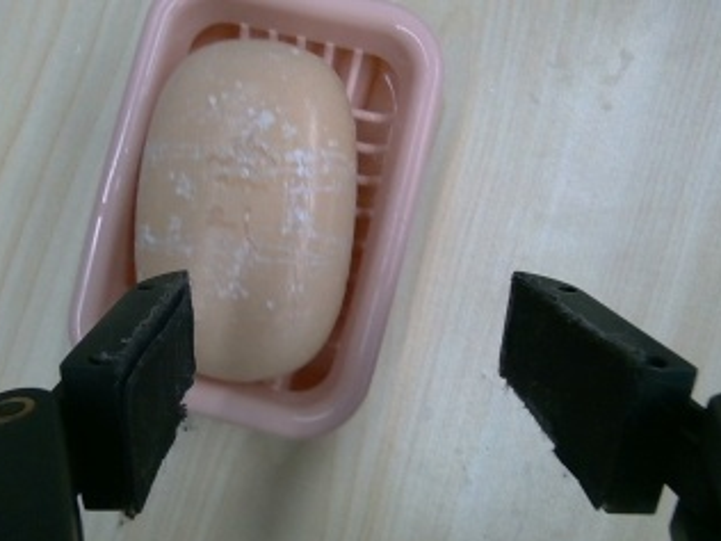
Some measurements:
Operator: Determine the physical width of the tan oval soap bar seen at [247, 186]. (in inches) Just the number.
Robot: 2.2
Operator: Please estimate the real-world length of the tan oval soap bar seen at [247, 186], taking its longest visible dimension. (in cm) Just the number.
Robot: 8.9
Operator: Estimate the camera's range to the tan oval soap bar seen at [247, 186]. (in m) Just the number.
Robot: 0.123
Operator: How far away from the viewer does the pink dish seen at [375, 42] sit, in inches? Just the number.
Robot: 5.6
